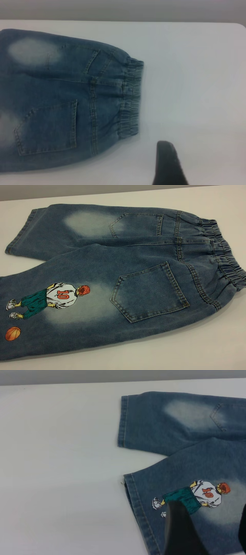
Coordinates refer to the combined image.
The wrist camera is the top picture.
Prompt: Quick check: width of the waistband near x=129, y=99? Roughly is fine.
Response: around 4 cm

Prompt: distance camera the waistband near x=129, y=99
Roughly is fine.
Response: around 53 cm

